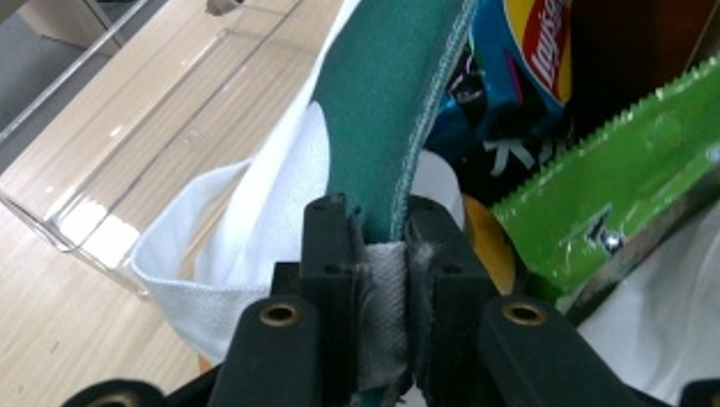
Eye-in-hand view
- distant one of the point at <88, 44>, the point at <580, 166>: the point at <88, 44>
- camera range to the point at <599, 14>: 8.4 in
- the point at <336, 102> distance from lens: 6.5 in
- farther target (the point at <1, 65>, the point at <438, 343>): the point at <1, 65>
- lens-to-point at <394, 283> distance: 3.6 in
